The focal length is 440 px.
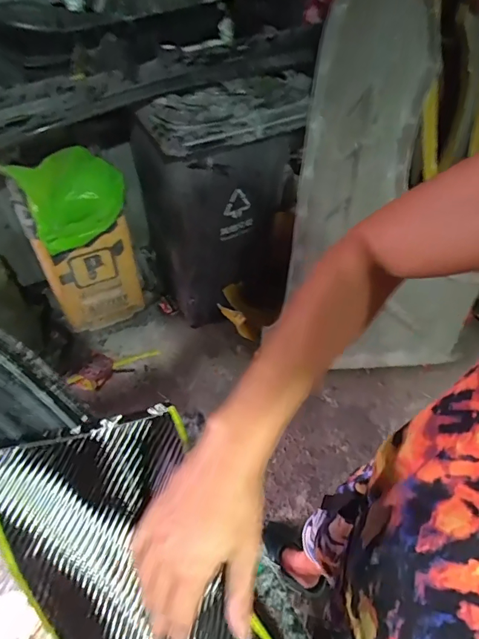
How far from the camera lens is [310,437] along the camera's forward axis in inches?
59.94

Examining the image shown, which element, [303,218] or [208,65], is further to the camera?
[303,218]

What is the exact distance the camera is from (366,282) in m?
0.37

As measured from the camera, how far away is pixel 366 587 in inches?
14.60

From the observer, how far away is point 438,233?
28.5cm

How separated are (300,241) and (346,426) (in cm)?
69.2

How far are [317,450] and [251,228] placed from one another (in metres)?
0.79

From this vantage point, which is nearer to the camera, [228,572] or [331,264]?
[228,572]

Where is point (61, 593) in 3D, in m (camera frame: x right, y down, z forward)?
(-0.148, 0.228, 0.366)

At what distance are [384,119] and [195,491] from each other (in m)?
1.23

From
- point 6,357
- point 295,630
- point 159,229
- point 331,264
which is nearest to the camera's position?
point 331,264

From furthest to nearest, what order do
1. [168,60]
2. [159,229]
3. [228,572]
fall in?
1. [159,229]
2. [168,60]
3. [228,572]

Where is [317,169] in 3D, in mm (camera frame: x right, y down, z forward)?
(216, -418, 1219)

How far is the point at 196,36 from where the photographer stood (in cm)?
118.0

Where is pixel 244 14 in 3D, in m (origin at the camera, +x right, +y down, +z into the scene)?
(0.012, -0.739, 1.063)

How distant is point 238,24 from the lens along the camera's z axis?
44.59 inches

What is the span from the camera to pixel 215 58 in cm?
107.0

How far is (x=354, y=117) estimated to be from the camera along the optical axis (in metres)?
1.20

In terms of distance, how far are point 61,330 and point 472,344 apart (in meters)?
1.61

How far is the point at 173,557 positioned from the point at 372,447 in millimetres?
1252

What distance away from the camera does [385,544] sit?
1.141 ft

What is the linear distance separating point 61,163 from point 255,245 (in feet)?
2.20

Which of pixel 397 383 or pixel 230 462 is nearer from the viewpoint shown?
pixel 230 462
